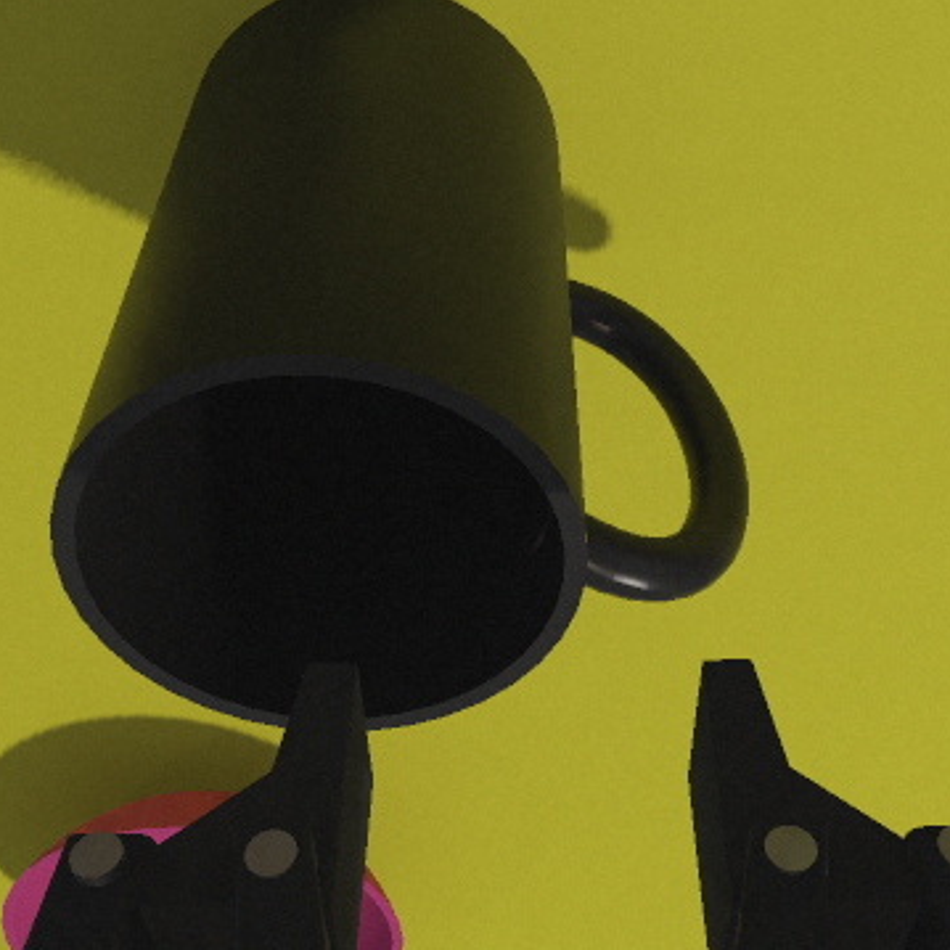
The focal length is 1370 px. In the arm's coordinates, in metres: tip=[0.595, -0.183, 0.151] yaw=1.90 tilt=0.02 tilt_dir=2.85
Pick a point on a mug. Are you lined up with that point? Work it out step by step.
Mug: pixel (350, 496)
Spot straight below the gripper: (514, 109)
Offset right in the image: about -0.030 m
Offset up in the image: about -0.044 m
Image right, in the arm's axes = (cos(yaw), sin(yaw)) = (cos(1.90), sin(1.90)) = (-0.323, 0.946)
Image up, in the arm's axes = (-sin(yaw), cos(yaw)) = (-0.946, -0.323)
Move = offset right * image right + offset up * image up = -0.030 * (-0.323, 0.946) + (-0.044) * (-0.946, -0.323) = (0.051, -0.014) m
New position = tip + move = (0.595, -0.183) + (0.051, -0.014) = (0.646, -0.197) m
Distance to move = sqrt(0.051^2 + (-0.014)^2) = 0.053 m
Lined up (within 0.02 m)? 0.053 >= 0.02, so no
